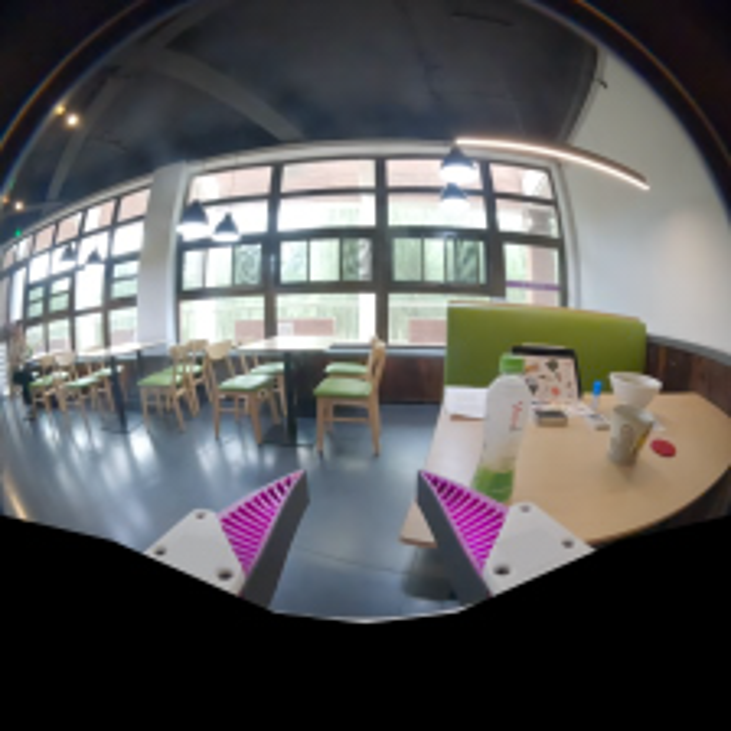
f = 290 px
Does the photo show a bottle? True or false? True
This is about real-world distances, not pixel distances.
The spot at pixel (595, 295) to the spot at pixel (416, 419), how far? 2.50 m
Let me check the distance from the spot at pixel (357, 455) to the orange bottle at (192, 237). No orange bottle in view
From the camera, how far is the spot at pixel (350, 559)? 1.07 m
